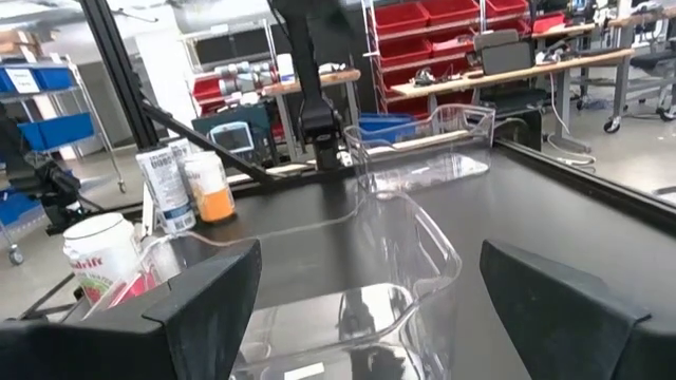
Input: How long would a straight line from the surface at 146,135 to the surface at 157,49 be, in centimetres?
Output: about 275.1 cm
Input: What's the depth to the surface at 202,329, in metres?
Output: about 0.071 m
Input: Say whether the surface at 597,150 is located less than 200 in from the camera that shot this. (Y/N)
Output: Y
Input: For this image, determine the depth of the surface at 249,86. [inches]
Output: about 97.8 in
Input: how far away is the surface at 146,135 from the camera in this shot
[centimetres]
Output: about 68.2 cm
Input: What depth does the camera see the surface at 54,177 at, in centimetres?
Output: about 70.8 cm
